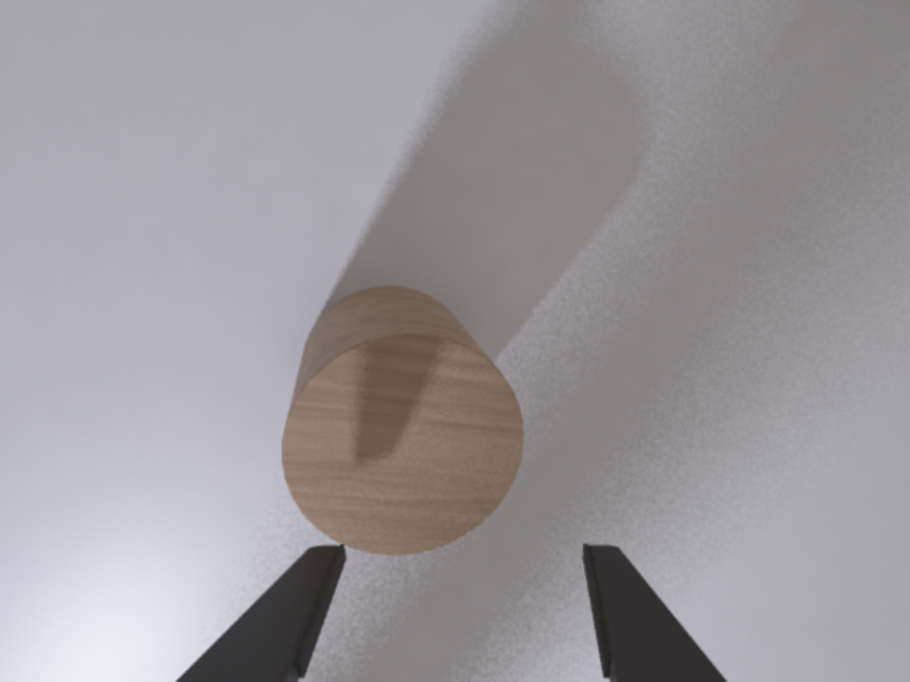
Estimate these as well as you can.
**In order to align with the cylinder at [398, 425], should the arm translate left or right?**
left

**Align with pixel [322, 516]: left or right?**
left

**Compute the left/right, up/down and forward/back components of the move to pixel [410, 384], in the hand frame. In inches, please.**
0.5 inches left, 1.3 inches up and 0.9 inches forward

